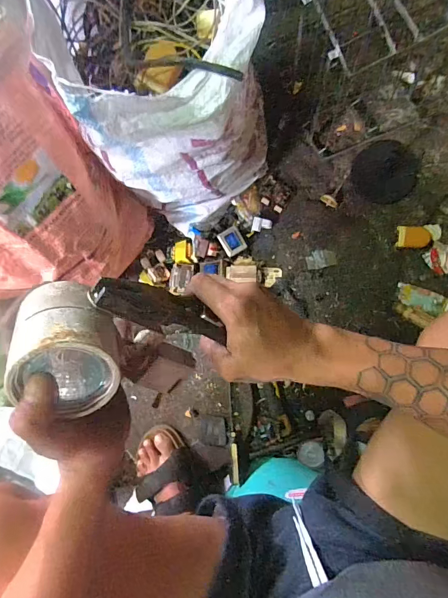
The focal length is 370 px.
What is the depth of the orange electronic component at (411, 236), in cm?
68.5
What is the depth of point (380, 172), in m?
0.706
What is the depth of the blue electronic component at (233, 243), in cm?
72.8
